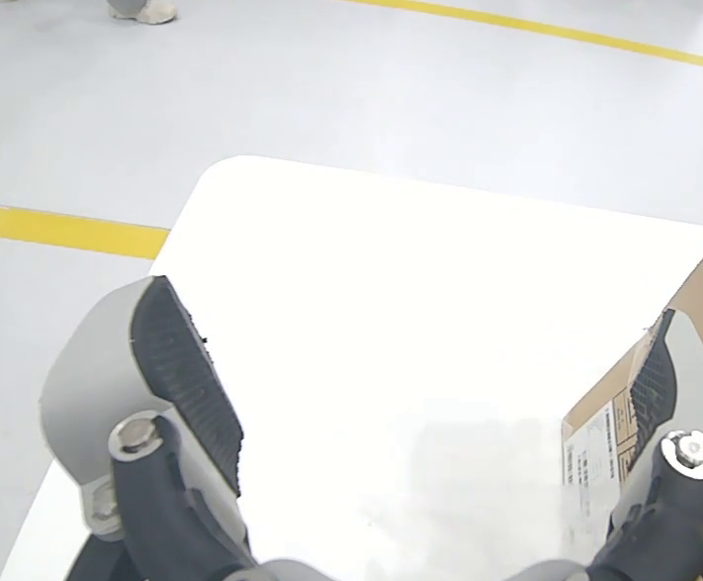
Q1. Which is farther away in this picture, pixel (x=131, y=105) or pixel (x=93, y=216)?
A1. pixel (x=131, y=105)

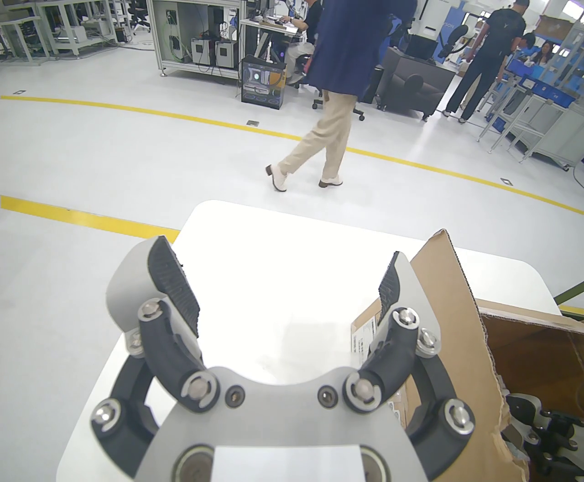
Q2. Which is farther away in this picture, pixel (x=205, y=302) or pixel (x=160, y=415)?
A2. pixel (x=205, y=302)

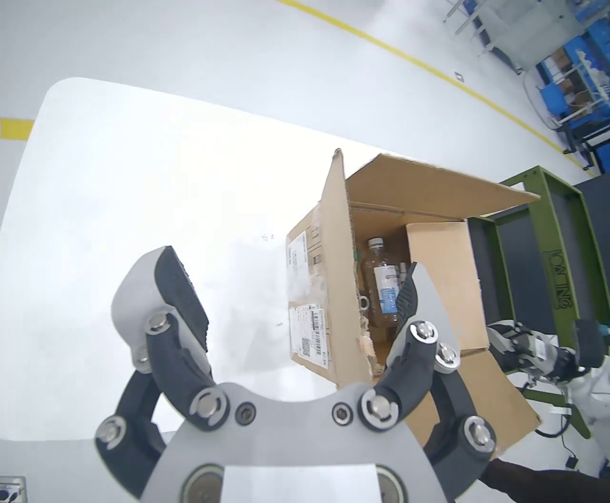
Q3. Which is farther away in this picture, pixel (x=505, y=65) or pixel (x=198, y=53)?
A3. pixel (x=505, y=65)

